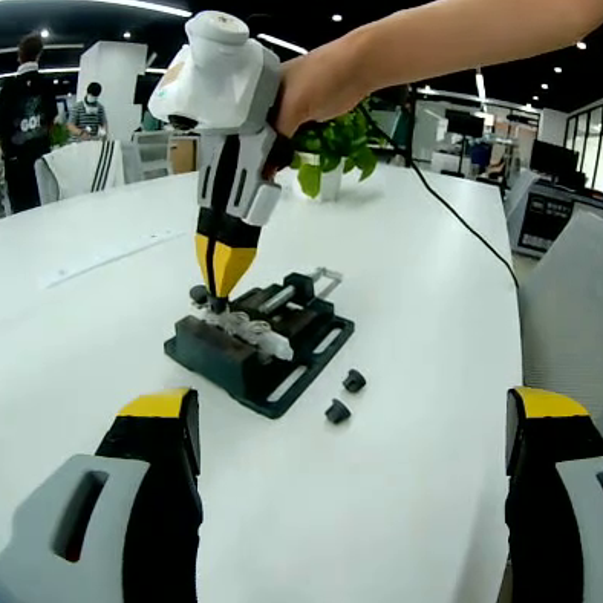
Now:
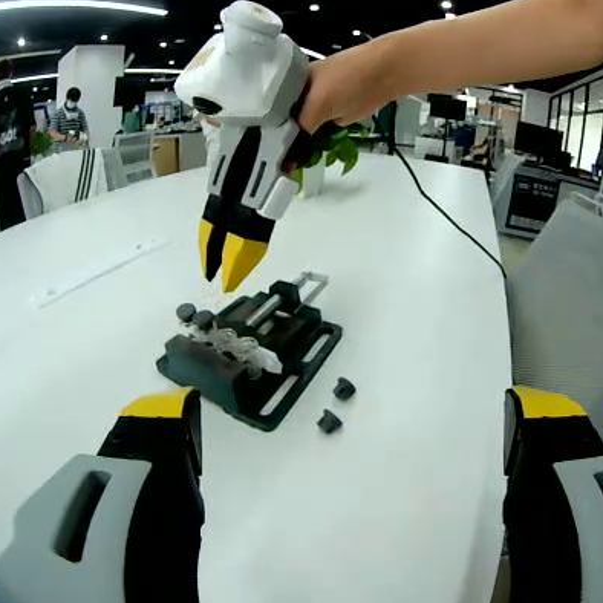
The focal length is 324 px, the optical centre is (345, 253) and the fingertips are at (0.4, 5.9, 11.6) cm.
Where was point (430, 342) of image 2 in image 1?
[440, 341]
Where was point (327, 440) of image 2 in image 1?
[334, 431]
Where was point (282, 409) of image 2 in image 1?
[289, 398]
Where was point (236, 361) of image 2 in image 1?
[247, 344]
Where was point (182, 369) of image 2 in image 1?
[190, 352]
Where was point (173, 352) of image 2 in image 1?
[182, 334]
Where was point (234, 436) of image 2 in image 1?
[239, 423]
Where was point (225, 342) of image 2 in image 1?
[237, 324]
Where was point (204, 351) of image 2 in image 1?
[214, 333]
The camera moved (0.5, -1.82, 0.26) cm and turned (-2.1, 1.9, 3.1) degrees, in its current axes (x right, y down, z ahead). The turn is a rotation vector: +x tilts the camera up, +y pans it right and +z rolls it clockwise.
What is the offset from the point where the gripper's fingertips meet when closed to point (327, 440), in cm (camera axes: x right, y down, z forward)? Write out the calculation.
Same point in image 1: (334, 431)
Lens distortion: too large to triangulate
Depth: about 22.0 cm
Right of the camera: about -1.4 cm
Down from the camera: about 14.5 cm
From the fingertips = (right, down, depth) - fingertips = (-1.4, 14.5, 22.0) - (0.4, 5.9, 11.6) = (-1.8, 8.6, 10.4) cm
Between the fingers? no
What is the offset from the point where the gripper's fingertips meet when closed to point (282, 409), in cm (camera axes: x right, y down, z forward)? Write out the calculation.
Same point in image 1: (289, 398)
Lens distortion: too large to triangulate
Depth: about 24.0 cm
Right of the camera: about -5.2 cm
Down from the camera: about 12.8 cm
From the fingertips = (right, down, depth) - fingertips = (-5.2, 12.8, 24.0) - (0.4, 5.9, 11.6) = (-5.6, 6.9, 12.4) cm
Between the fingers? no
